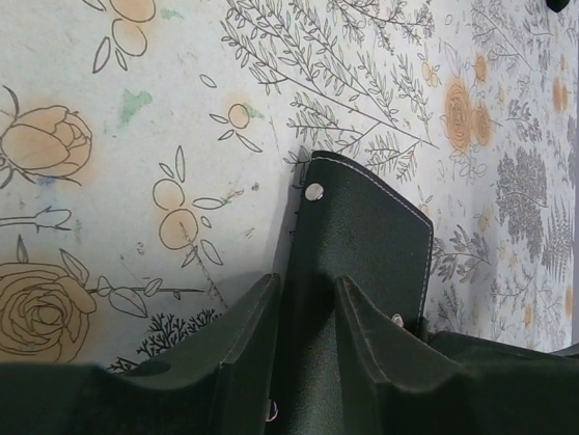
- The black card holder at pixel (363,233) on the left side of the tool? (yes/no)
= No
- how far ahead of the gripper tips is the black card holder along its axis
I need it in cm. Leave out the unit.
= 2.6
